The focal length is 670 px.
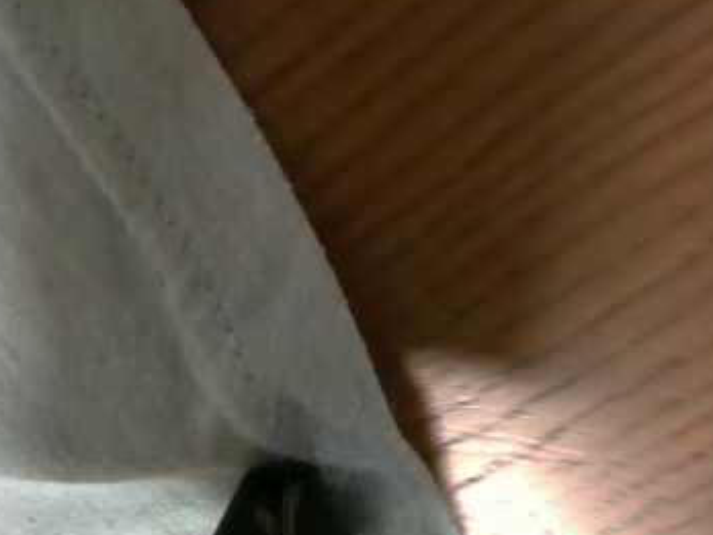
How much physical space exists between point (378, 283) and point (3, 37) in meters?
0.055

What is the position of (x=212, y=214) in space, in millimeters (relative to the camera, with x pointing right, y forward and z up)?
(-19, 84, 7)

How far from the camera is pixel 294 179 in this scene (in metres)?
0.082

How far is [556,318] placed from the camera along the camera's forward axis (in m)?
0.088

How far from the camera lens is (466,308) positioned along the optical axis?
8.7 cm

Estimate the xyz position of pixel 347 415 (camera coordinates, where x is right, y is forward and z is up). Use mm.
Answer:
(-2, 91, -20)

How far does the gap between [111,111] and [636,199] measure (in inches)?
2.54

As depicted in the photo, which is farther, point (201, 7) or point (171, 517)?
point (171, 517)

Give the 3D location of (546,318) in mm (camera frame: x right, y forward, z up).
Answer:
(24, 88, -7)

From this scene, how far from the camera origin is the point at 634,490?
96 millimetres

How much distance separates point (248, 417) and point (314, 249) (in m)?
0.025

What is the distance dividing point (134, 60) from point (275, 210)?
0.025 metres

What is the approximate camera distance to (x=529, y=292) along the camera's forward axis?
8.7 centimetres

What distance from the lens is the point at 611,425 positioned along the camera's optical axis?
9.3cm

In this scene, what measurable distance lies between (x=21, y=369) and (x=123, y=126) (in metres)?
0.037

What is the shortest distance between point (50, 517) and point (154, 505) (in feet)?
0.056

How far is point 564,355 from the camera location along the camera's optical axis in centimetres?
8.9

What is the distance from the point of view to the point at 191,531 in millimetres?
98

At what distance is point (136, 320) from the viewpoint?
0.285ft
